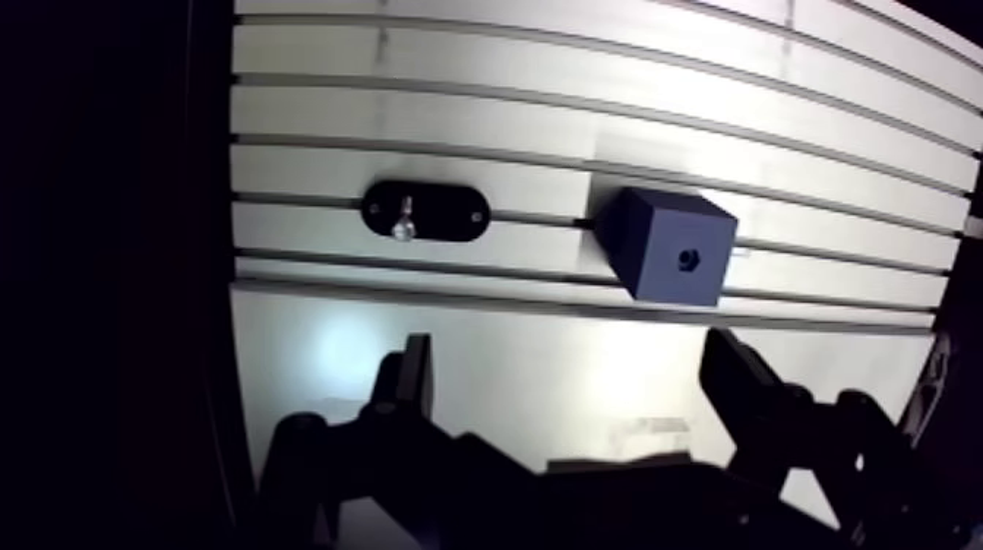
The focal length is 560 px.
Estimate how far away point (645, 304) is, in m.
0.499
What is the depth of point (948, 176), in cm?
45.3
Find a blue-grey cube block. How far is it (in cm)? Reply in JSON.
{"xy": [663, 231], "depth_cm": 39.5}
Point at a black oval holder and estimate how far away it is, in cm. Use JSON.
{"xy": [452, 212], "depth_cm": 44.6}
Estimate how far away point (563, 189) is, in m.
0.453
